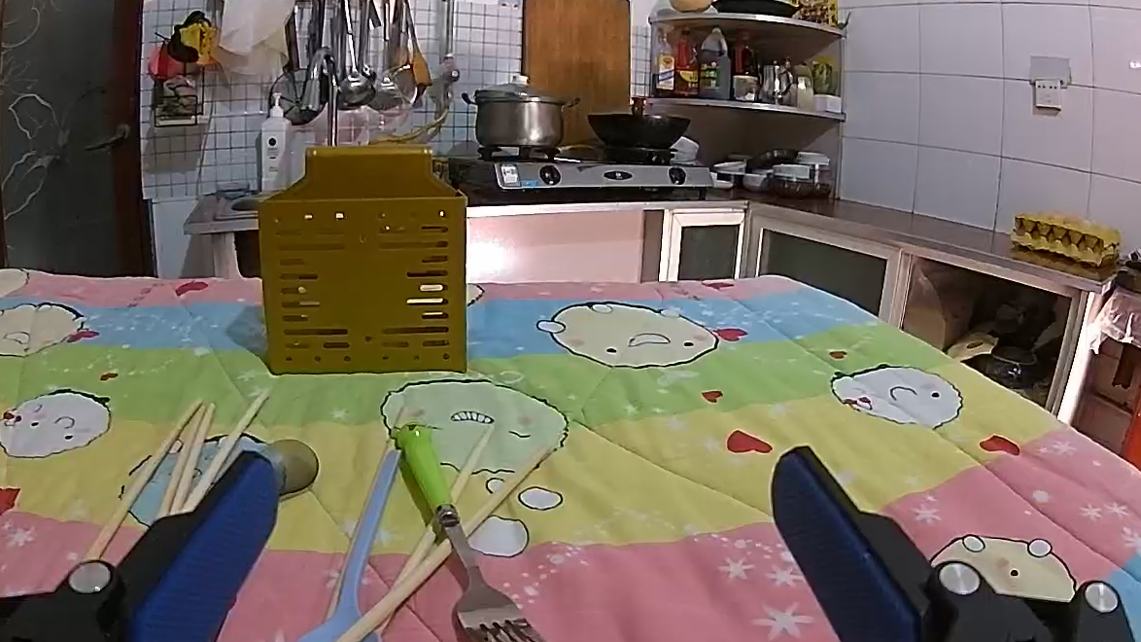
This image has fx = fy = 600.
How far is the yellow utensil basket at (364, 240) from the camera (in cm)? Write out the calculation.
Actual span ≈ 15.1 cm
Edge pixels: (260, 260), (465, 257)
Span in pixels = √((465 − 260)² + (260 − 257)²) = 205 px
Depth = focal length × actual span ÷ span in pixels = 600 × 15.1 ÷ 205 = 44.2 cm
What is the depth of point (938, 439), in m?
0.294
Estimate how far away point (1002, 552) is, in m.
0.192
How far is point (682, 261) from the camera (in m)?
1.678
